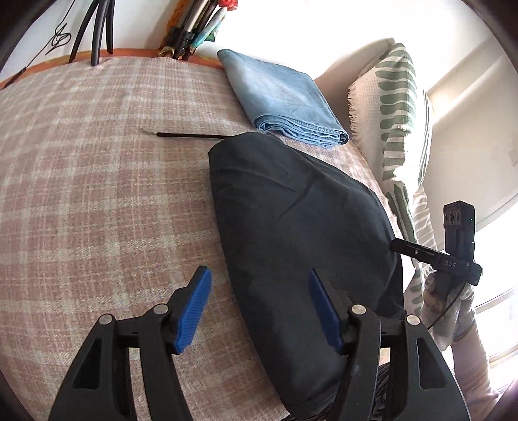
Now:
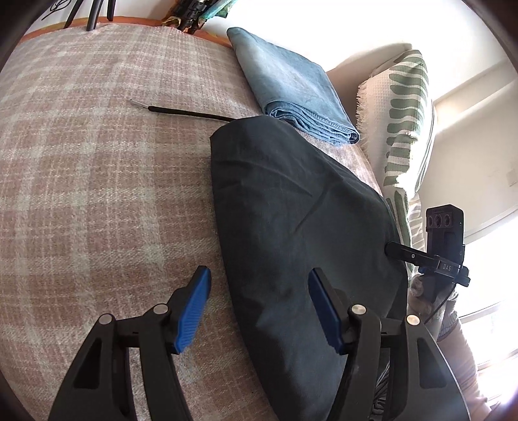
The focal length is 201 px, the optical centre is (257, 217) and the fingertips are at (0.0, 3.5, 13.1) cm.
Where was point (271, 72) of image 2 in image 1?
[258, 89]
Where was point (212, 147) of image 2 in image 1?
[210, 161]
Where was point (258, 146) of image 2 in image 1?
[245, 157]
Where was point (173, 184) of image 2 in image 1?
[181, 191]
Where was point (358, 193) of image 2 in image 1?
[343, 188]
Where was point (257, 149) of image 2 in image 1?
[245, 159]
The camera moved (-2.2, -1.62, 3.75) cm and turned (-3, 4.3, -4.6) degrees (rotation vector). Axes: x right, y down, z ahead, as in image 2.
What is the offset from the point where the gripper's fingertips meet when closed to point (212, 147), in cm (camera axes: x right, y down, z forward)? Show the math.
In image 1: (210, 161)
Lens distortion: small
Corrected for the turn = (210, 161) rotated by (3, -4.3, 4.6) degrees = (198, 144)
Parallax in x = 198 - 212 = -14 px
Pixels from centre = 198 - 257 = -59 px
Depth = (focal length × move right - pixels from centre × move ahead) / parallax = (201 × (-2.2) - (-59) × 3.75) / (-14) = (-442.2 - (-221.25)) / (-14) = -220.95 / (-14) = 15.8 cm
Right of the camera ≈ -3.8 cm
Down from the camera ≈ -5.9 cm
From the fingertips = (right, down, depth) - fingertips = (-3.8, -5.9, 15.8) - (0.0, 3.5, 13.1) = (-3.8, -9.4, 2.7) cm
Would the fingertips close on that exact spot? no
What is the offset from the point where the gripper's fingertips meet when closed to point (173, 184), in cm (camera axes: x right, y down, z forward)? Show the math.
In image 1: (181, 191)
Lens distortion: small
Corrected for the turn = (181, 191) rotated by (3, -4.3, 4.6) degrees = (165, 172)
Parallax in y = 172 - 184 = -12 px
Pixels from centre = 172 - 217 = -45 px
Depth = (focal length × move down - pixels from centre × move ahead) / parallax = (201 × (-1.62) - (-45) × 3.75) / (-12) = (-325.62 - (-168.75)) / (-12) = -156.87 / (-12) = 13.1 cm
Right of the camera ≈ -5.9 cm
Down from the camera ≈ -2.3 cm
From the fingertips = (right, down, depth) - fingertips = (-5.9, -2.3, 13.1) - (0.0, 3.5, 13.1) = (-5.9, -5.8, 0.0) cm
Would the fingertips close on that exact spot? no
